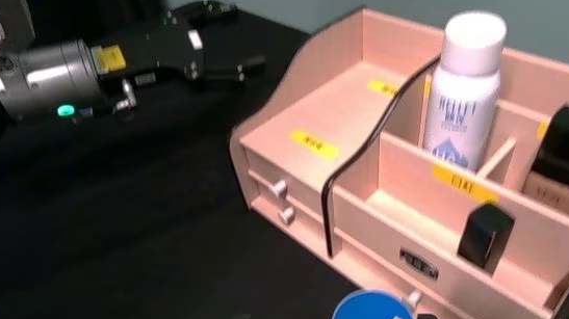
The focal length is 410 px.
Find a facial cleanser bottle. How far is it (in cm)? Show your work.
Location: (466, 77)
Edge pixels: (448, 161), (481, 11)
Size in pixels = sqrt((481 - 448)^2 + (161 - 11)^2) = 154 px
Actual size ≈ 9.8 cm
Distance = focal length * actual size / size in pixels = 410 * 9.8 / 154 = 26.1 cm
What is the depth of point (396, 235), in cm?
27.5
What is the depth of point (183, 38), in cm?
38.5
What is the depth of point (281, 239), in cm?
38.5
